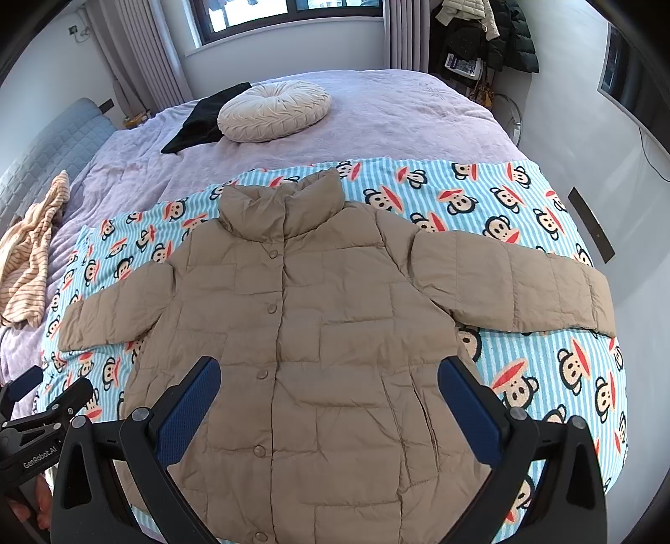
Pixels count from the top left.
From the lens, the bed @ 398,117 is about 65.2cm away.
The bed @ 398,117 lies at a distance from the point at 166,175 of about 76.6cm.
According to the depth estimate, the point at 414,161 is 53.1cm from the camera.
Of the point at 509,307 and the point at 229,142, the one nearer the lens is the point at 509,307.
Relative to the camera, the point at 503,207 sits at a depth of 41.7cm.
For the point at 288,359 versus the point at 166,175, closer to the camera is the point at 288,359.
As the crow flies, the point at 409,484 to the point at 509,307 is 28.1cm.
